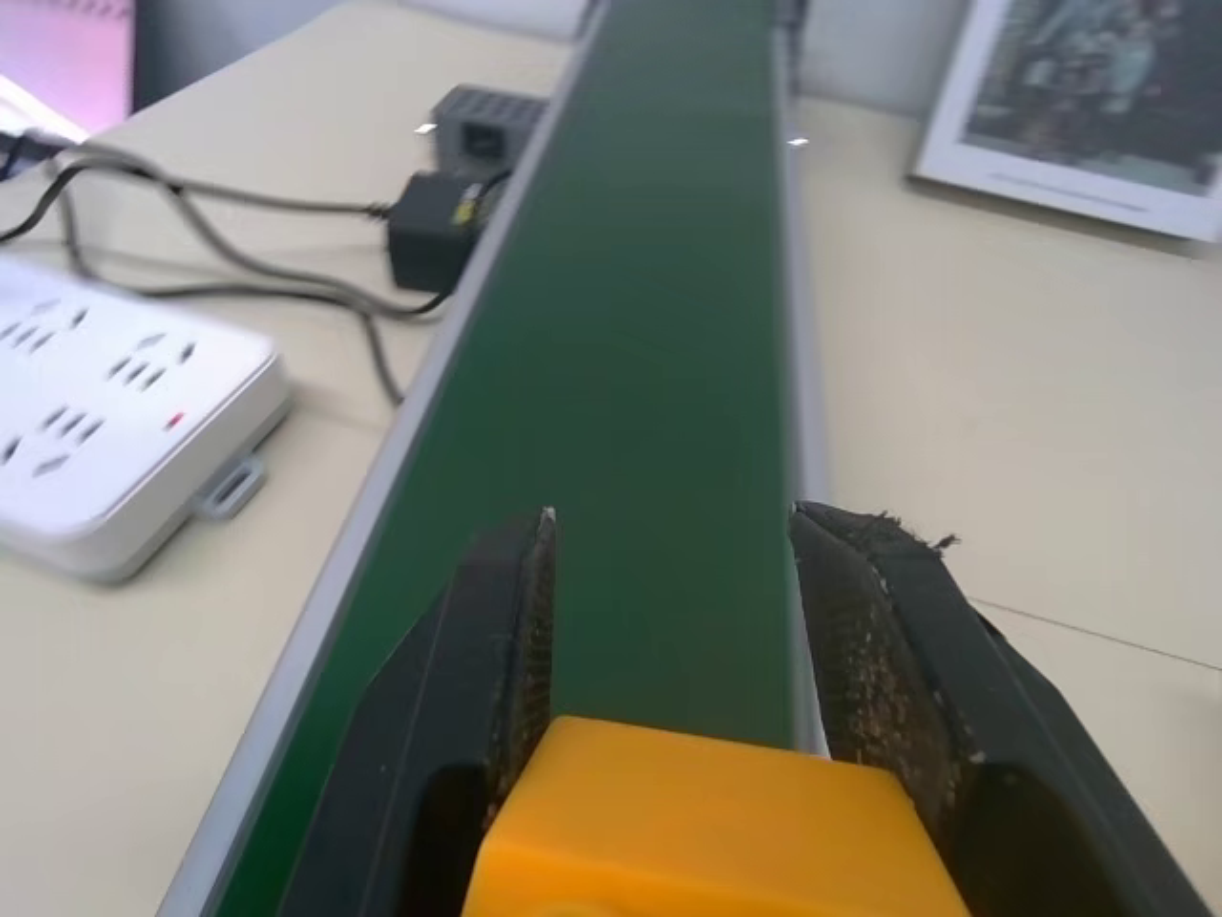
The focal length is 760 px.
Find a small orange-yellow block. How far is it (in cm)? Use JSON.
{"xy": [703, 826], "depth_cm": 5.9}
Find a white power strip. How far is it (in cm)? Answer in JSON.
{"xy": [105, 449], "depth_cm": 22.4}
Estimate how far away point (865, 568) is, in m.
0.08
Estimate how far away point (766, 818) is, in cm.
6.1
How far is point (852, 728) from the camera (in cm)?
8.0
